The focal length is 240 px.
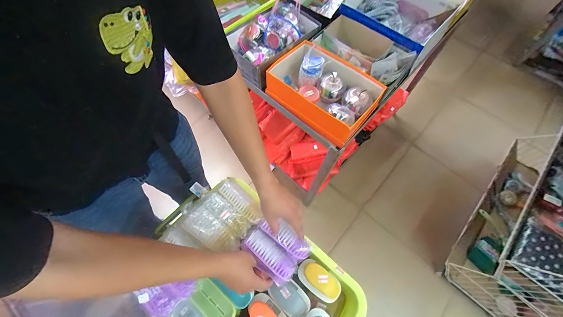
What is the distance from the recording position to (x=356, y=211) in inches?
53.48

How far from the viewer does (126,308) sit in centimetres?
81.5

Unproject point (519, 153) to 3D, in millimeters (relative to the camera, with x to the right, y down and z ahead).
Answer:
(1438, -30, 1441)

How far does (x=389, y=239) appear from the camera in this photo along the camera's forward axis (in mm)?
1391

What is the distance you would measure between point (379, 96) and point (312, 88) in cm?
21.0

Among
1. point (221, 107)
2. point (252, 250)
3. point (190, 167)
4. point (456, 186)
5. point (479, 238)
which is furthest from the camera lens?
point (456, 186)

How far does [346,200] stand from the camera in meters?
1.410

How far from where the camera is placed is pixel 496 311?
3.548ft

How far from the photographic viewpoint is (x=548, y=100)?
5.050ft

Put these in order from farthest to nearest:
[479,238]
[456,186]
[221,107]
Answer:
[456,186] → [479,238] → [221,107]

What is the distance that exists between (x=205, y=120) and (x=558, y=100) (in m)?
2.253

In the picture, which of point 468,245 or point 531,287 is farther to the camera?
point 468,245

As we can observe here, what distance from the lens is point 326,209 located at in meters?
1.494

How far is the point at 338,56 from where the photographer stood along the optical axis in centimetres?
81.9

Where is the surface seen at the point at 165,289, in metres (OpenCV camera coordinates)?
(-0.259, 0.292, 0.531)

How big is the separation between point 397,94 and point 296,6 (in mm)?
935

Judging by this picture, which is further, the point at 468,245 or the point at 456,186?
the point at 456,186

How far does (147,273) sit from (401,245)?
1.386 meters

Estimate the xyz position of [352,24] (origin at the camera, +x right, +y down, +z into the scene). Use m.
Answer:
(0.304, -0.577, 1.024)

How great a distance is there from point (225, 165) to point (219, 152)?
0.353 feet

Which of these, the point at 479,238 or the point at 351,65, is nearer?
the point at 351,65

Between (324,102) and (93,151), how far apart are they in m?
0.626

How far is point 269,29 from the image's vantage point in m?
0.816
